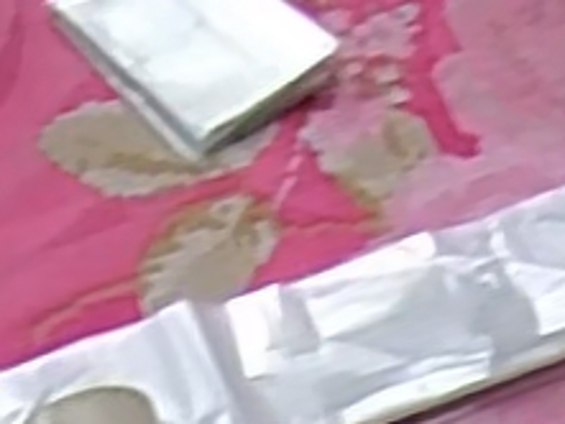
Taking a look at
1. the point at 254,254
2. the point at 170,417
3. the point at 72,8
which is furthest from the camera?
the point at 72,8

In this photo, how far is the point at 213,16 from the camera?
511 millimetres

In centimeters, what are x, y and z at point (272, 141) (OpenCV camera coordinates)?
(-0.3, -2.3, 49.2)

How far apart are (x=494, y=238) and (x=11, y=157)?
15.7 cm

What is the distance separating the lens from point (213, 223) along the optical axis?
0.471m

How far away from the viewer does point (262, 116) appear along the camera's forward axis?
498mm

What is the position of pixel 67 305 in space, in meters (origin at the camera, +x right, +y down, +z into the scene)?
(-0.065, 0.028, 0.452)

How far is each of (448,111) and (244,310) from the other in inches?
4.40

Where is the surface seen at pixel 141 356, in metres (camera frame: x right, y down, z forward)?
(-0.040, 0.041, 0.427)

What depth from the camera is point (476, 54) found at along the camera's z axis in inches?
20.39

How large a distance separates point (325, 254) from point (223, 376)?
60 mm

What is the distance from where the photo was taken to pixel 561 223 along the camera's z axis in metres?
0.469

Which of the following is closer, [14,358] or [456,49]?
[14,358]

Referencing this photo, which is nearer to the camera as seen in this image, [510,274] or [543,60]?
[510,274]

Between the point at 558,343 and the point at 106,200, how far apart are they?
0.488 ft

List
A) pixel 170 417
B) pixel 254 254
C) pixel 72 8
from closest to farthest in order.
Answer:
1. pixel 170 417
2. pixel 254 254
3. pixel 72 8

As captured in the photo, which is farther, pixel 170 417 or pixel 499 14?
pixel 499 14

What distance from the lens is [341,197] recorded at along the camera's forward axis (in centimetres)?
47.9

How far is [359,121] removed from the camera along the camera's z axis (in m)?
0.499

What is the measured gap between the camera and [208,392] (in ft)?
1.388

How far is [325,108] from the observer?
1.647 feet

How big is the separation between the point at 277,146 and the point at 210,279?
56 millimetres

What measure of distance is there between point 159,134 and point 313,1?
0.083 meters
